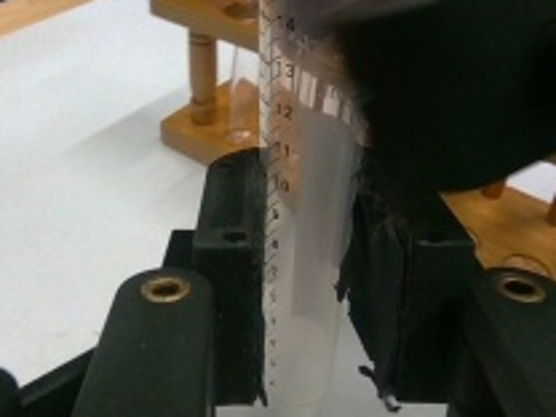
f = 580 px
Pick the farther one: the surface at <126, 102> or the upright tube seen at <306, 220>. Answer: The surface at <126, 102>
Pick the farther one: the surface at <231, 9> or the surface at <327, 231>. Answer: The surface at <231, 9>
Pick the farther one: the surface at <543, 196> or the surface at <78, 244>. Answer: The surface at <543, 196>
Pick the farther one: the surface at <290, 300> or the surface at <30, 20>. Answer: The surface at <30, 20>
